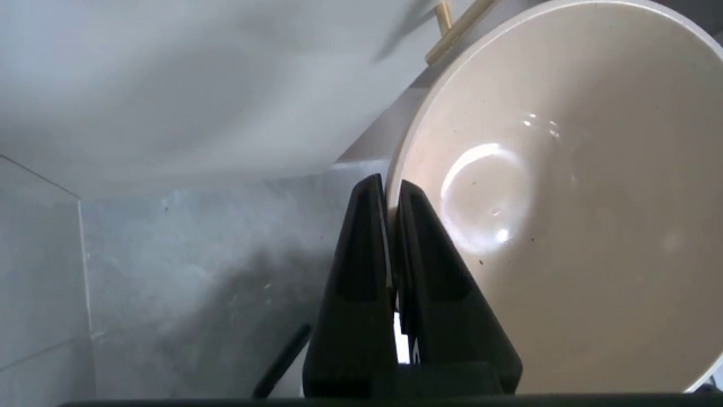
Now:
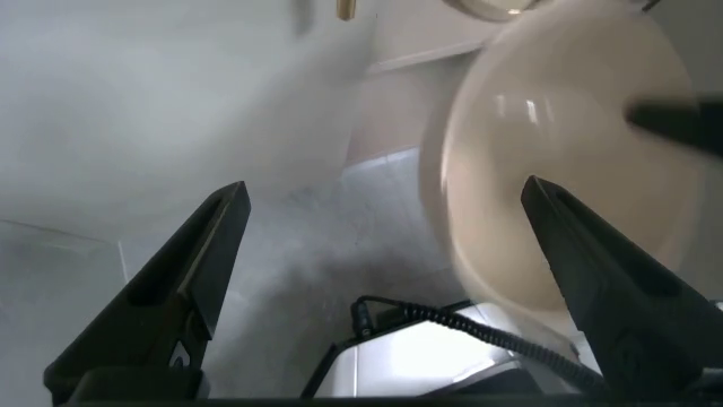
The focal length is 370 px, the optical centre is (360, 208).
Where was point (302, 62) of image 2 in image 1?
[364, 78]
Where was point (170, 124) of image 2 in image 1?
[230, 104]
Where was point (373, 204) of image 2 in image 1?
[341, 202]
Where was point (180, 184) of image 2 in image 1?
[191, 156]
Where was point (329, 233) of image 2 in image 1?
[298, 223]
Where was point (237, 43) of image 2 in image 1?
[332, 56]
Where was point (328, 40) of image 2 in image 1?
[393, 66]
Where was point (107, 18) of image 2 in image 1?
[260, 19]
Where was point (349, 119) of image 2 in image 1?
[364, 127]
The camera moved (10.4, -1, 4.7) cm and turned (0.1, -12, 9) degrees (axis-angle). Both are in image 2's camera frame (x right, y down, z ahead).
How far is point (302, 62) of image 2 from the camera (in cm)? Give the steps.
Same point in image 1: (364, 78)
Lens distortion: small
With the camera's turn undone = (364, 78) rotated by (-0.1, 12, -9) degrees = (421, 71)
Disparity in x = 421 - 302 = 119 px
Pixels from centre = 421 - 360 = 61 px
Depth = (focal length × move right - pixels from centre × move ahead) / disparity = (370 × 10.4 - 61 × 4.7) / 119 = (3848 - 286.7) / 119 = 3561.3 / 119 = 29.9 cm
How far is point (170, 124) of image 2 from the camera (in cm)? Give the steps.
Same point in image 1: (230, 104)
Lens distortion: small
With the camera's turn undone = (230, 104) rotated by (-0.1, 12, -9) degrees = (298, 125)
Disparity in x = 298 - 170 = 128 px
Pixels from centre = 298 - 360 = -62 px
Depth = (focal length × move right - pixels from centre × move ahead) / disparity = (370 × 10.4 - (-62) × 4.7) / 128 = (3848 - (-291.4)) / 128 = 4139.4 / 128 = 32.3 cm
